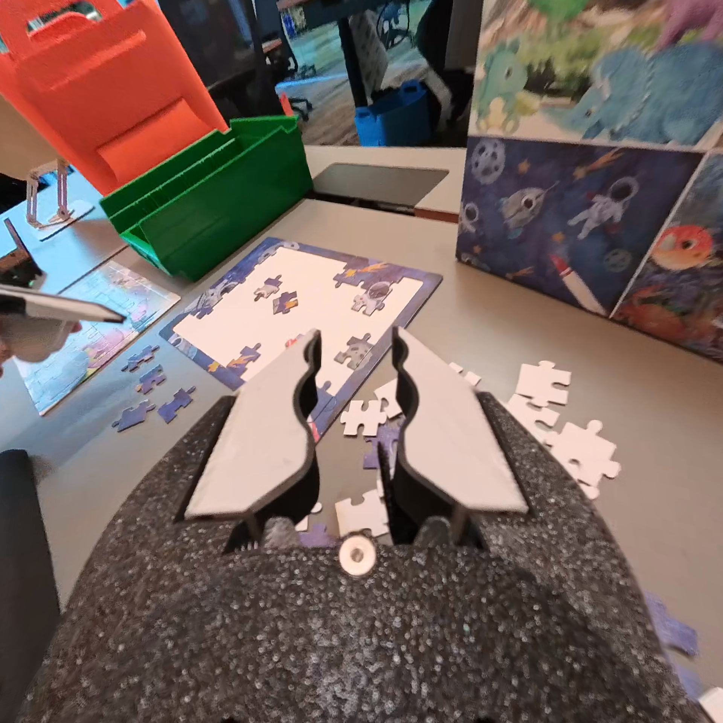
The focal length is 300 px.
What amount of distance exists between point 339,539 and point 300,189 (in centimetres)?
52.1

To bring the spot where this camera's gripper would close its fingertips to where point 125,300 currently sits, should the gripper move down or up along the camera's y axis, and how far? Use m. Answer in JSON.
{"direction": "up", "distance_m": 0.081}

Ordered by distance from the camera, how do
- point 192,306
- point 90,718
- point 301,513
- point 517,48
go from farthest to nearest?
point 192,306 → point 517,48 → point 301,513 → point 90,718

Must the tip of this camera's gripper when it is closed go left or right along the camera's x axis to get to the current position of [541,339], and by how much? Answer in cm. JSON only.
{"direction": "right", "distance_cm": 14.5}

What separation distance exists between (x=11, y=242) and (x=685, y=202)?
1489 mm

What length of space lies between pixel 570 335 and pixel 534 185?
0.384ft

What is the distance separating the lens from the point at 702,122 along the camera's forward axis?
0.154 m

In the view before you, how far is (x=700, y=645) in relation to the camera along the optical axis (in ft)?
0.439

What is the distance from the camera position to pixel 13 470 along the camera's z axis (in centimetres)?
30.3

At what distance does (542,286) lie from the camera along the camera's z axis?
264 millimetres

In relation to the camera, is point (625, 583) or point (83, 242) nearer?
point (625, 583)

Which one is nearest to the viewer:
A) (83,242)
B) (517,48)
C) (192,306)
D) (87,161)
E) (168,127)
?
(517,48)

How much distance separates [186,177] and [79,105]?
0.173m

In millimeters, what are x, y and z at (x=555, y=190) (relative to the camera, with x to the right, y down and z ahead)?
(140, -124, 220)

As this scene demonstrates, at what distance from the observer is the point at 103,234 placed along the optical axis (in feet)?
2.324

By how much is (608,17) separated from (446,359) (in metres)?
0.212

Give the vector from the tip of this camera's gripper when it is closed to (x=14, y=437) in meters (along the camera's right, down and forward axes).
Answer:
(-0.406, 0.104, 0.203)

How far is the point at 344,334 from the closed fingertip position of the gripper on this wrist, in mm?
156

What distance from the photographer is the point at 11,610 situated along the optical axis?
212 millimetres

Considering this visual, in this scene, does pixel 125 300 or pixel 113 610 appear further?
pixel 125 300

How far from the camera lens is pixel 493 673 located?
1.56 inches

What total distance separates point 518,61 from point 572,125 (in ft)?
0.184

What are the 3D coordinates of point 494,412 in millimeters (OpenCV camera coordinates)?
(38, 15, 86)

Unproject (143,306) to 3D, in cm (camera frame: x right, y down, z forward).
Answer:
(-32.5, -8.2, 45.2)

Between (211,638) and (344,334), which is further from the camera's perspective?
(344,334)

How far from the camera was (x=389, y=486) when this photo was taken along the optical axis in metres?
0.207

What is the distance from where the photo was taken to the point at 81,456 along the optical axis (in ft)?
1.010
